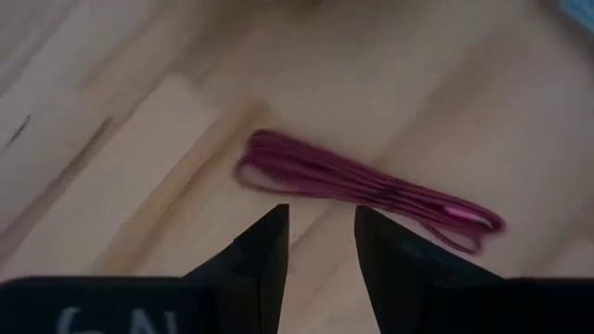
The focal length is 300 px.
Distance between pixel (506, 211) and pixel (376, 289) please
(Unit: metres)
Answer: About 0.166 metres.
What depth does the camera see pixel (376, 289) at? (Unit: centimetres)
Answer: It's 8.6 centimetres away.
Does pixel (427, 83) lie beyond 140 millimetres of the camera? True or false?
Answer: True
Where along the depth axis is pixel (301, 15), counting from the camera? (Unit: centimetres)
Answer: Approximately 18.9 centimetres.
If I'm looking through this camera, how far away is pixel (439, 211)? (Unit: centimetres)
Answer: Maybe 19.6 centimetres.
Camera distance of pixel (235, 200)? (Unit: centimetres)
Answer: 20.2 centimetres from the camera.
